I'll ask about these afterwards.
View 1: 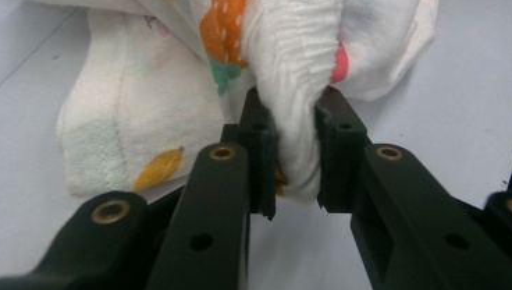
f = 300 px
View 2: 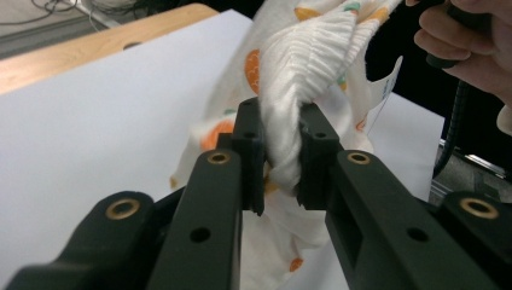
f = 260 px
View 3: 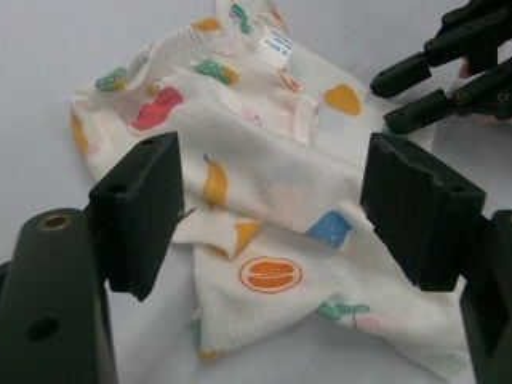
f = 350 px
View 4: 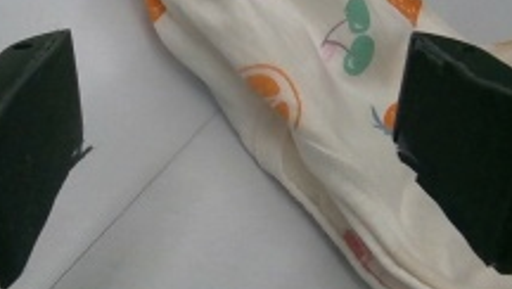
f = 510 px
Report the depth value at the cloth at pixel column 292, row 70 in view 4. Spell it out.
eighteen centimetres
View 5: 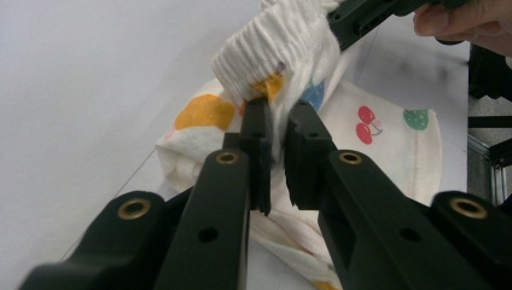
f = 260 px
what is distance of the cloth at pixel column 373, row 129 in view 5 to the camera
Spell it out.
nineteen centimetres
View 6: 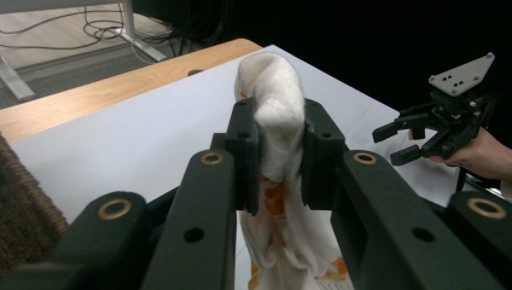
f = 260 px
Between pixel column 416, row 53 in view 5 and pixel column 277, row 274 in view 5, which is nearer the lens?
pixel column 277, row 274 in view 5
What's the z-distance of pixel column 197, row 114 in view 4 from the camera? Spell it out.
nineteen centimetres
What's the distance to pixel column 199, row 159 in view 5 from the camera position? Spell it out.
eleven centimetres
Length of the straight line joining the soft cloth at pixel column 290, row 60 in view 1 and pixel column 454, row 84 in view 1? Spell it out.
ten centimetres
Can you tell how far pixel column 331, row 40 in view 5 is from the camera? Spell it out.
eleven centimetres
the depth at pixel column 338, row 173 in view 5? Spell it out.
seven centimetres
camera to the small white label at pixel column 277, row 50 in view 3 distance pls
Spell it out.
twenty-one centimetres
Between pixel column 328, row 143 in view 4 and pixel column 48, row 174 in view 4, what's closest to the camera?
pixel column 48, row 174 in view 4
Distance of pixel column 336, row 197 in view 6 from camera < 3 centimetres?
no
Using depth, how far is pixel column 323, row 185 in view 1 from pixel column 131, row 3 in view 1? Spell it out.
nine centimetres
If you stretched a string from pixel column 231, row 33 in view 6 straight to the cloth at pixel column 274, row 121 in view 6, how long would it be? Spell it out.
one hundred sixty-one centimetres
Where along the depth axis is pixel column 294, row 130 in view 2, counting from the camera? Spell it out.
nine centimetres
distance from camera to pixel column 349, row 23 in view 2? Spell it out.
eleven centimetres
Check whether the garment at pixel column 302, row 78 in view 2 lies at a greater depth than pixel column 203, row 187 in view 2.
yes
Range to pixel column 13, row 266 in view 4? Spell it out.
eight centimetres
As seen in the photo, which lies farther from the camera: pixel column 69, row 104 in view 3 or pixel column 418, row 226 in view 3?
pixel column 69, row 104 in view 3
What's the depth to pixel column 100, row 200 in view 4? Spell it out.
sixteen centimetres
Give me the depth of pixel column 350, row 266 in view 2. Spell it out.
seven centimetres
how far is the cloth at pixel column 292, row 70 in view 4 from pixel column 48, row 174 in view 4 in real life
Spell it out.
ten centimetres
